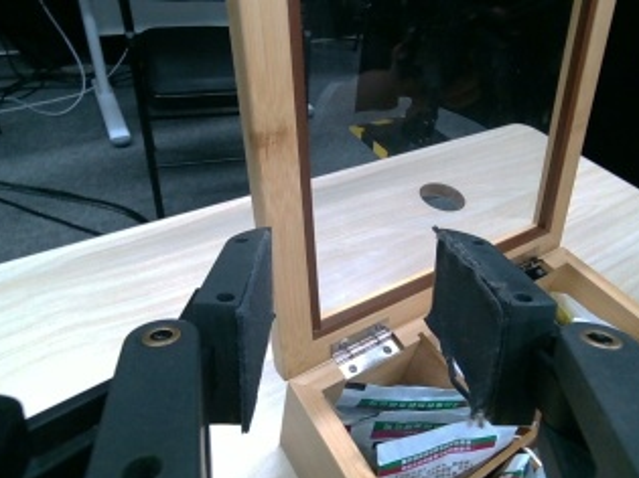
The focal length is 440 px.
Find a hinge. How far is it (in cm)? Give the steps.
Position in the image: (370, 347)
Endpoints: (357, 332), (373, 364)
Span in pixels = √((373 − 357)² + (364 − 332)²) = 36 px
Actual span ≈ 1.9 cm
Depth = focal length × actual span / span in pixels = 440 × 1.9 / 36 = 23.2 cm
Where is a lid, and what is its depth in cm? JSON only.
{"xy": [351, 217], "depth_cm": 21.3}
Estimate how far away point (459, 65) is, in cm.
21.6
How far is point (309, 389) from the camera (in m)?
0.21
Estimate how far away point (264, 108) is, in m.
0.16
